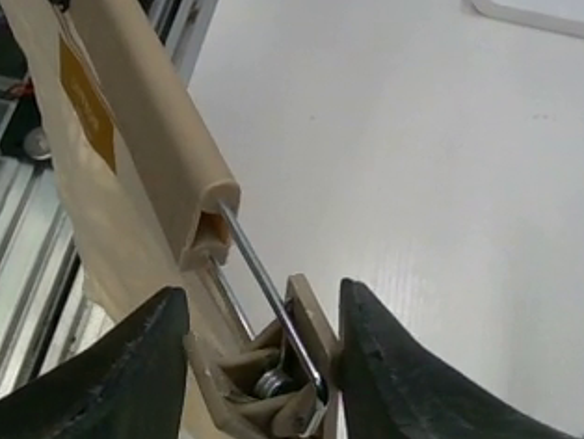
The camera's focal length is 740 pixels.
**Question:** Determine the distance from the spot at pixel (259, 32) to the spot at pixel (469, 39).
[A] 39.1 cm
[B] 8.5 cm
[C] 4.0 cm
[D] 18.3 cm
**Answer:** [D] 18.3 cm

**Question:** What distance is the spot at pixel (424, 239) from the camera at?
[A] 54.7 cm
[B] 26.8 cm
**Answer:** [A] 54.7 cm

**Question:** Depth estimate for the spot at pixel (259, 32), please.
[A] 279.9 cm
[B] 63.2 cm
[C] 103.7 cm
[D] 170.4 cm
**Answer:** [B] 63.2 cm

**Question:** Give me the direct distance from the spot at pixel (266, 175) to the spot at pixel (28, 194).
[A] 72.9 cm
[B] 18.0 cm
[C] 36.2 cm
**Answer:** [B] 18.0 cm

**Question:** Which is farther from the spot the photo was taken from, the spot at pixel (216, 397) or the spot at pixel (413, 274)?
[A] the spot at pixel (413, 274)
[B] the spot at pixel (216, 397)
**Answer:** [A] the spot at pixel (413, 274)

**Question:** What depth does the camera see the spot at pixel (266, 175) at?
[A] 13.5 cm
[B] 21.7 cm
[C] 35.0 cm
[D] 56.5 cm
**Answer:** [D] 56.5 cm

